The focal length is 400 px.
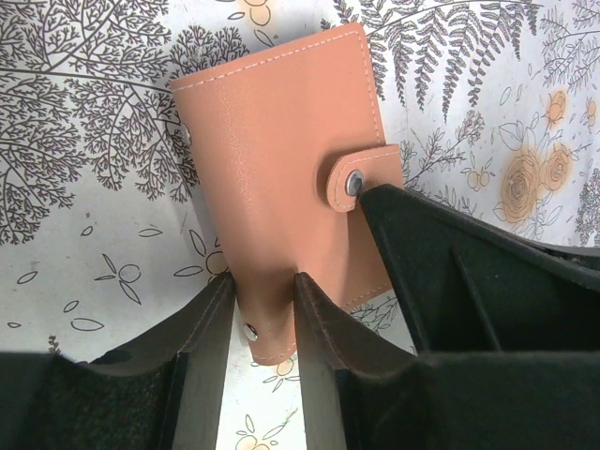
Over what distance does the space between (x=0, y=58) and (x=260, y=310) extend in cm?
10.8

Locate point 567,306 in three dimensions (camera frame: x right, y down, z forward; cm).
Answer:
(8.4, 2.6, 13.2)

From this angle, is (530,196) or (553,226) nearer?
(530,196)

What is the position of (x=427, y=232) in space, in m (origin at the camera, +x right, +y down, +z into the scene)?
(0.044, 0.003, 0.143)

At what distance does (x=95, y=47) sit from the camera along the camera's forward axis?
0.373 ft

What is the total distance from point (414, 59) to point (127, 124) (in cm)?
13.1

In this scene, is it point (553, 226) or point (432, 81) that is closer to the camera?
point (432, 81)

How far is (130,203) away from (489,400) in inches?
4.68

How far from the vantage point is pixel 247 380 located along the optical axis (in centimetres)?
16.4

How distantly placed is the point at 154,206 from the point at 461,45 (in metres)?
0.167

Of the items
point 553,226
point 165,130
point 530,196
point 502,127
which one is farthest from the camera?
point 553,226

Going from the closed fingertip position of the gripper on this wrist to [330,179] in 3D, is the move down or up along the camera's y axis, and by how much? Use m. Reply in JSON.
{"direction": "up", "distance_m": 0.036}

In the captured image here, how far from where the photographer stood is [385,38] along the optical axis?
0.175 metres

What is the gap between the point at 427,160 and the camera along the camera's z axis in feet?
0.664

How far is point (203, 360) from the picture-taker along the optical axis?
0.261 feet

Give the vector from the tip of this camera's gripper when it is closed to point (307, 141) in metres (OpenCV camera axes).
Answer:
(0.016, -0.049, -0.012)

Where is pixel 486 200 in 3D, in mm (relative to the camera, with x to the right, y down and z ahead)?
(104, -14, 235)

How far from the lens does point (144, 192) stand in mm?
128

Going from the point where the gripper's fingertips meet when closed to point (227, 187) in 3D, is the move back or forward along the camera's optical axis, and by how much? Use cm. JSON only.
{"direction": "back", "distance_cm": 2.3}

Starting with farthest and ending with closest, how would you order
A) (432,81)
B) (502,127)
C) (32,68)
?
(502,127) → (432,81) → (32,68)

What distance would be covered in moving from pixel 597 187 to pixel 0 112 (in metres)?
0.363

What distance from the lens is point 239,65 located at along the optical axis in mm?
117

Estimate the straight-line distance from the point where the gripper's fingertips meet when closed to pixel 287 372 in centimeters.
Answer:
5.2

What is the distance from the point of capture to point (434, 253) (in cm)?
14.3

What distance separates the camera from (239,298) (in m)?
0.144

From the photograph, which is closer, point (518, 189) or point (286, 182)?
point (286, 182)
